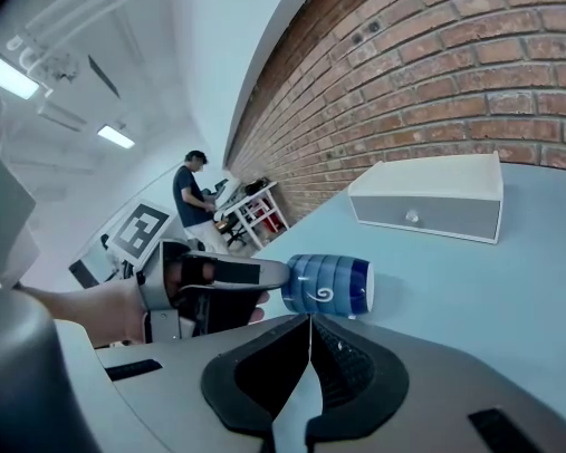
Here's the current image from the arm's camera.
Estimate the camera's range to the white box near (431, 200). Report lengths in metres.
0.171 m
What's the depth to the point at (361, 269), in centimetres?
15.1 cm
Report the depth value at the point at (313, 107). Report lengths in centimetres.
66.7 cm
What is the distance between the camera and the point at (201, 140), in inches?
146.8 in
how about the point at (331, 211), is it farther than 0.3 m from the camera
Yes
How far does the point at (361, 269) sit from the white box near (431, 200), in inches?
5.7 in
